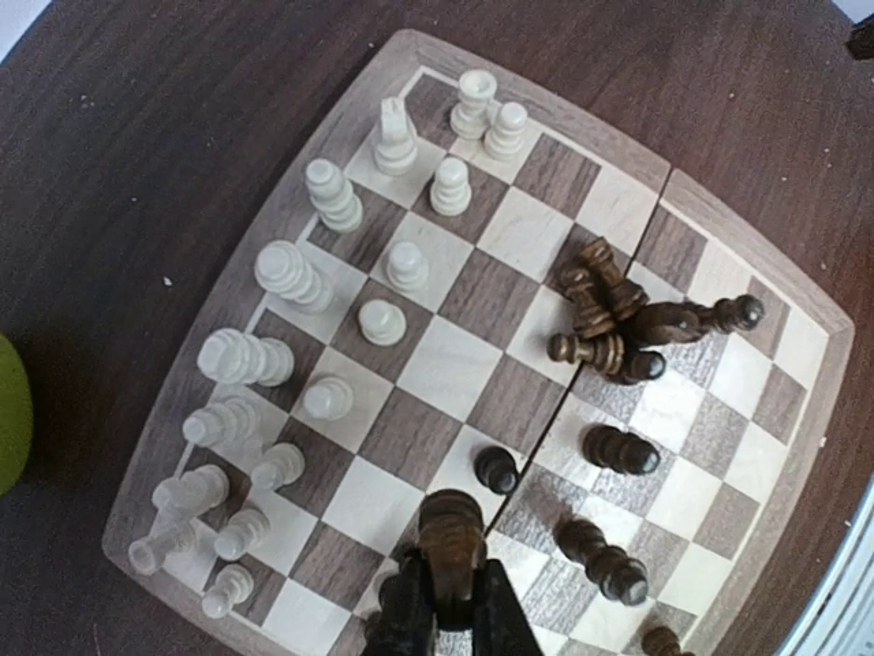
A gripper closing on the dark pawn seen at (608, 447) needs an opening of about 0.5 inches.
